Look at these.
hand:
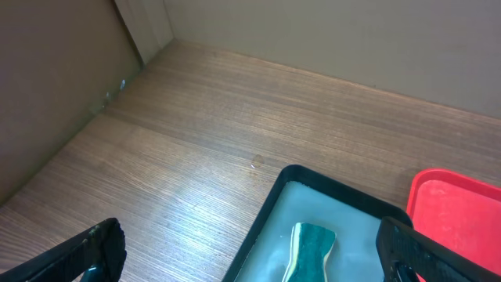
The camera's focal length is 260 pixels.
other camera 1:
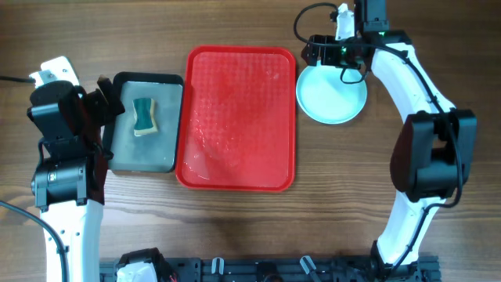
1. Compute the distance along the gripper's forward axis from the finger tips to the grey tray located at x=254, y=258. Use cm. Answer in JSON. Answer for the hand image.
{"answer_cm": 17}
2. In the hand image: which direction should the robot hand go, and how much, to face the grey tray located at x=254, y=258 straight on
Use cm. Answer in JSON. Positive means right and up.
{"right_cm": 1, "up_cm": -23}
